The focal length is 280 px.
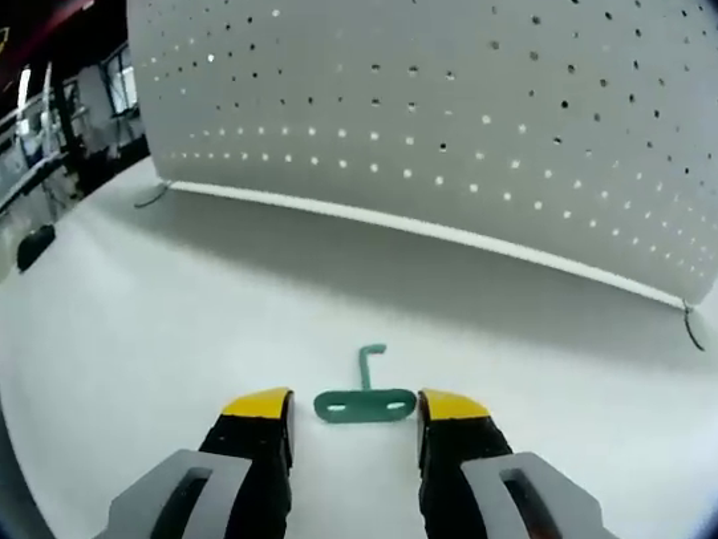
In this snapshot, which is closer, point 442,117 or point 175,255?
point 442,117

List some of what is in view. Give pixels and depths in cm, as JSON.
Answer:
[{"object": "pegboard", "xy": [457, 92], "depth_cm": 14.5}, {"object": "table", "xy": [125, 331], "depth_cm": 14.8}]

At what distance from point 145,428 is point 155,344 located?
5.9cm

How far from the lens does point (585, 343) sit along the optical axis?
14.2 centimetres

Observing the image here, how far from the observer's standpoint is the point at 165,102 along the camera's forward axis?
0.726ft

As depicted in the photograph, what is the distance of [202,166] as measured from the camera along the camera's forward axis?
0.268 meters

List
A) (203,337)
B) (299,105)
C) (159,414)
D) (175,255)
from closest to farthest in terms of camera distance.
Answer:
(159,414), (203,337), (299,105), (175,255)

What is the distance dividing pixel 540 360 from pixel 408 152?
165 millimetres

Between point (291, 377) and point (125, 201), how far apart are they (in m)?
0.385

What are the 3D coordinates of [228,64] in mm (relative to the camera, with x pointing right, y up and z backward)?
(-112, 176, -175)

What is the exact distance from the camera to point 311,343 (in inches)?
6.03

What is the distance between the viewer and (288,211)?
0.831 ft

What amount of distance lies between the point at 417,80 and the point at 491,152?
0.226ft

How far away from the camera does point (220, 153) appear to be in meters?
0.246

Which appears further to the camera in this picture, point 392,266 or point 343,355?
point 392,266

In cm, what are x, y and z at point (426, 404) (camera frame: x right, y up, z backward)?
(2.4, -4.8, -9.1)

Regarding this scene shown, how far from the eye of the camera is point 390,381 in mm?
135

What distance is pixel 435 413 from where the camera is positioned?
8.3 centimetres
